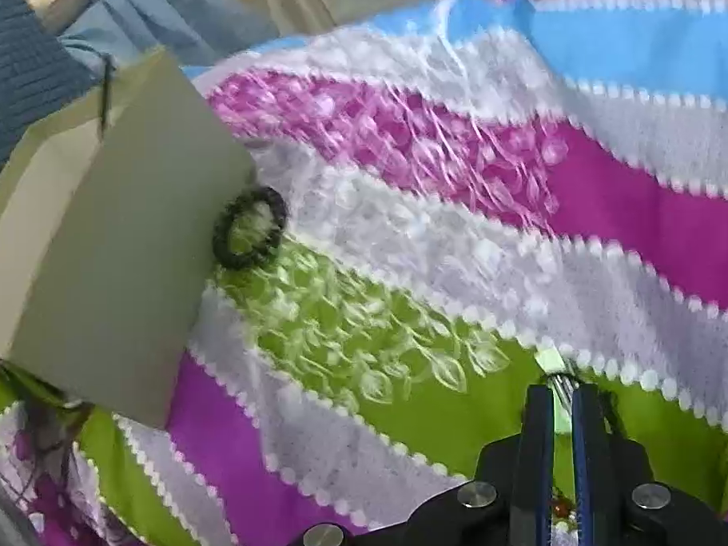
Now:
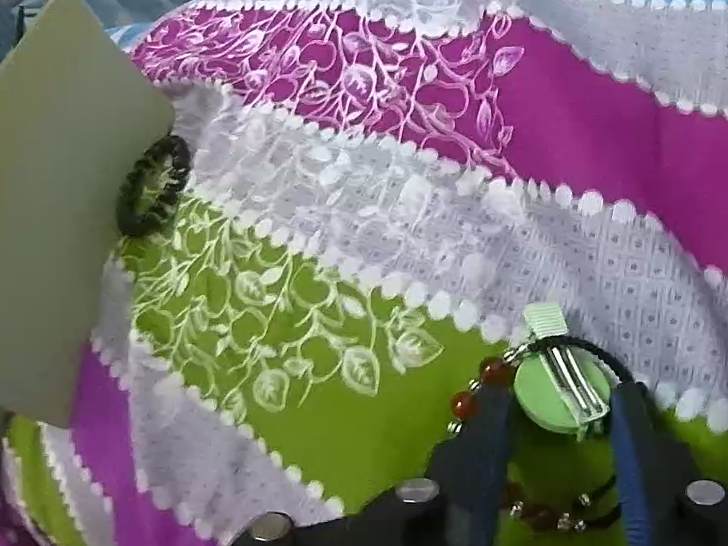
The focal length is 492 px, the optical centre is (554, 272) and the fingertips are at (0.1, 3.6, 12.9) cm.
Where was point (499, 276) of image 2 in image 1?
[550, 311]
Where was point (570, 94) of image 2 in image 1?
[599, 181]
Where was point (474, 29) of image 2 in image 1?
[522, 120]
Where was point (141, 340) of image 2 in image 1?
[263, 356]
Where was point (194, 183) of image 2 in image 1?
[293, 230]
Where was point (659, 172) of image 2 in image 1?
[658, 239]
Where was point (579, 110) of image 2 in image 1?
[602, 189]
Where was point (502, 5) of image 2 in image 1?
[548, 106]
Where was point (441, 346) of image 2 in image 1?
[509, 358]
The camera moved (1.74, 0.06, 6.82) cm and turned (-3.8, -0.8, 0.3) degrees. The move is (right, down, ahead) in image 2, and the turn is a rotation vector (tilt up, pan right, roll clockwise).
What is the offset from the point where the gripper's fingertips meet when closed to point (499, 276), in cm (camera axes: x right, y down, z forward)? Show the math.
Same point in image 1: (550, 311)
Lens distortion: small
With the camera's turn undone = (550, 311) rotated by (3.8, 0.8, -0.3) degrees = (557, 278)
Parallax in x = 557 - 499 = 58 px
Pixels from centre = 557 - 554 = 3 px
Depth = (focal length · move right - pixels from centre · move ahead) / parallax = (492 · 1.74 - 3 · 6.82) / 58 = (856.08 - 20.46) / 58 = 835.62 / 58 = 14.4 cm
Right of the camera = (x - centre x) · depth / focal length = (499 - 554) · 14.4 / 492 = -1.6 cm
Down from the camera = (y - centre y) · depth / focal length = (276 - 272) · 14.4 / 492 = 0.1 cm
From the fingertips = (right, down, depth) - fingertips = (-1.6, 0.1, 14.4) - (0.1, 3.6, 12.9) = (-1.7, -3.5, 1.5) cm
Between the fingers? no
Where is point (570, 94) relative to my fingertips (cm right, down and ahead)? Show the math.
Same point in image 1: (599, 181)
Lens distortion: too large to triangulate
Depth by eye ≈ 14.5 cm
Right of the camera ≈ 0.5 cm
Down from the camera ≈ -5.5 cm
From the fingertips = (right, down, depth) - fingertips = (0.5, -5.5, 14.5) - (0.1, 3.6, 12.9) = (0.4, -9.1, 1.6) cm
Between the fingers? no
